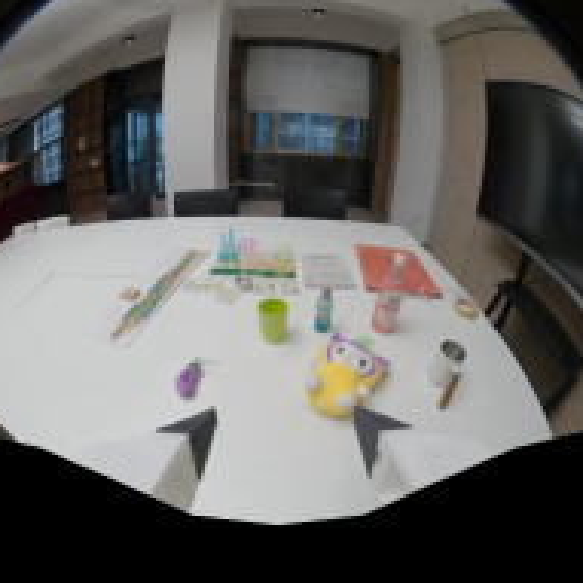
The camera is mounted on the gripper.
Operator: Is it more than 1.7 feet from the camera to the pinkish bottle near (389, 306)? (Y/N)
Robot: Y
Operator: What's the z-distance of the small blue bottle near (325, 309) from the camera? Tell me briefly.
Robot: Estimated at 2.1 feet.
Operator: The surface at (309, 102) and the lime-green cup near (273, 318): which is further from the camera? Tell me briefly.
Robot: That's the surface at (309, 102).
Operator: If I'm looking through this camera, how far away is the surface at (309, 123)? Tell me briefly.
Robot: Its depth is about 14.0 feet.
